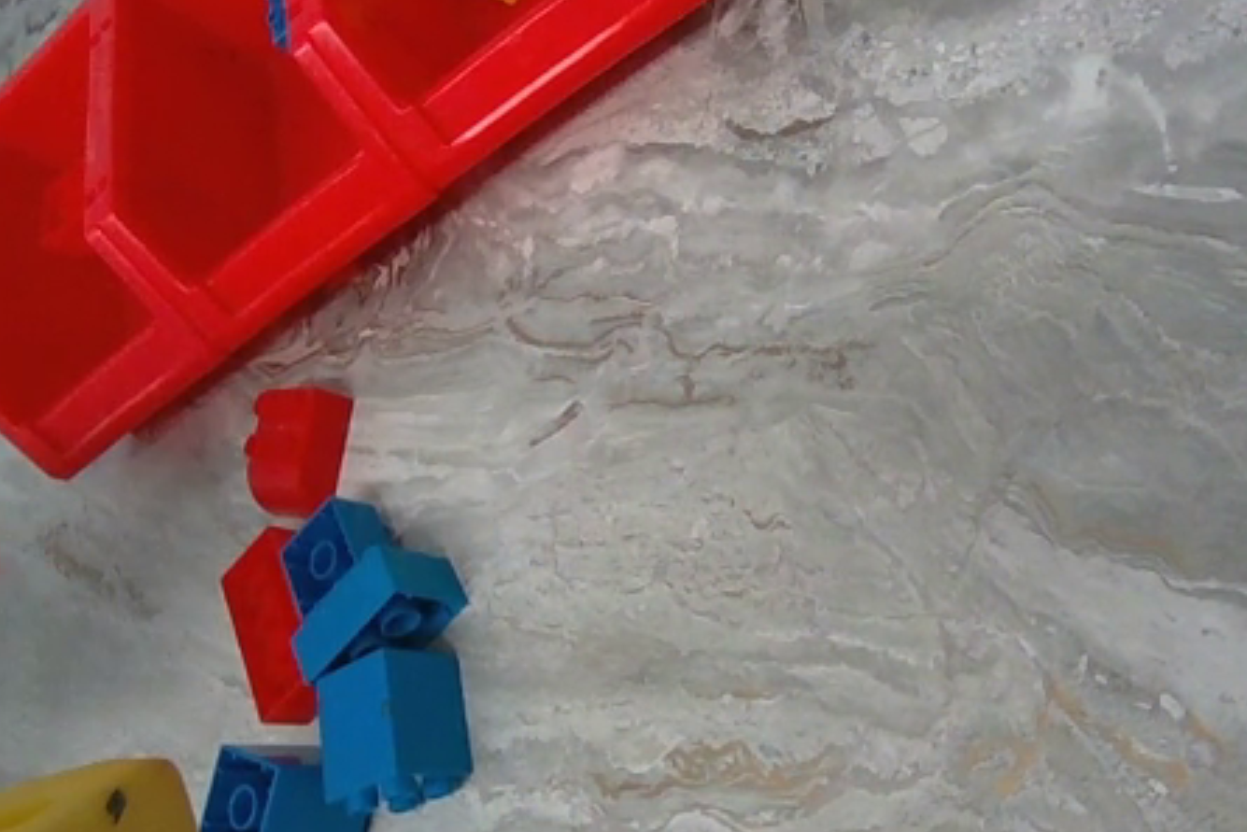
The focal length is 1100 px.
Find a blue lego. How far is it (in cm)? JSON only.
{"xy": [390, 710], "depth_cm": 32.5}
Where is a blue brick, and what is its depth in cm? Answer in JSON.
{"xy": [396, 598], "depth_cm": 34.7}
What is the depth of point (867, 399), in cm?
30.1
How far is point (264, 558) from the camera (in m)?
0.393
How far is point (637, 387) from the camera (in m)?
0.347
